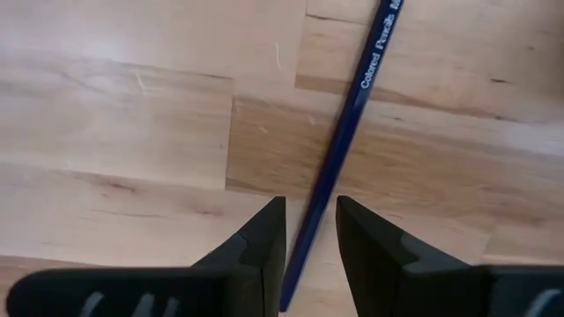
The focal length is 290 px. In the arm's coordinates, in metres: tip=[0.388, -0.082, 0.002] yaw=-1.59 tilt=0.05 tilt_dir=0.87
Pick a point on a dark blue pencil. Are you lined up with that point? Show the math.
Dark blue pencil: at (330, 166)
Going straight down, the gripper lands at: (314, 196)
Gap right in the picture ≈ 0.006 m
Gap up in the picture ≈ 0.013 m
Picture right, in the arm's axes = (cos(yaw), sin(yaw)) = (cos(-1.59), sin(-1.59)) = (-0.019, -1.000)
Picture up, in the arm's axes = (-sin(yaw), cos(yaw)) = (1.000, -0.019)
Move = gap right × picture right + gap up × picture up = 0.006 × (-0.019, -1.000) + 0.013 × (1.000, -0.019) = (0.013, -0.006) m
New position = tip + move = (0.388, -0.082) + (0.013, -0.006) = (0.401, -0.088) m
Distance to move = √(0.013² + (-0.006)²) = 0.014 m
Lined up (within 0.02 m)? 0.014 < 0.02, so yes
